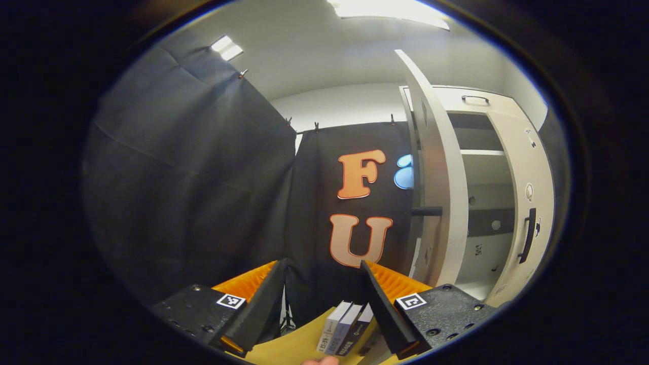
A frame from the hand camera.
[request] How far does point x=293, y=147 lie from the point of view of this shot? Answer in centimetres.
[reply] approximately 103.2 cm
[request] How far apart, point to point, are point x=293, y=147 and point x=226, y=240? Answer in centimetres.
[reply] approximately 77.4 cm
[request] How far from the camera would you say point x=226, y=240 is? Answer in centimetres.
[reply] approximately 45.9 cm
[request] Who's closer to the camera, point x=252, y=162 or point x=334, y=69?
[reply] point x=252, y=162
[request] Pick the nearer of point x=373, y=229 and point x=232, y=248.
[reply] point x=232, y=248
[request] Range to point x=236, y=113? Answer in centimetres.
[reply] approximately 53.6 cm
